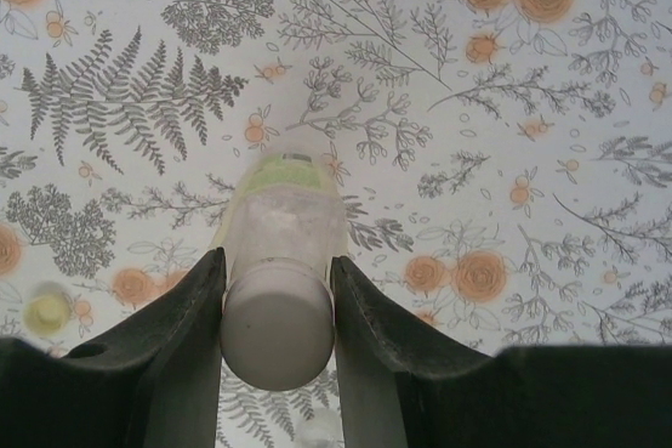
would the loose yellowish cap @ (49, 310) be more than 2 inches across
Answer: No
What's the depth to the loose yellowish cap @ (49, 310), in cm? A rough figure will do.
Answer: Somewhere near 36 centimeters.
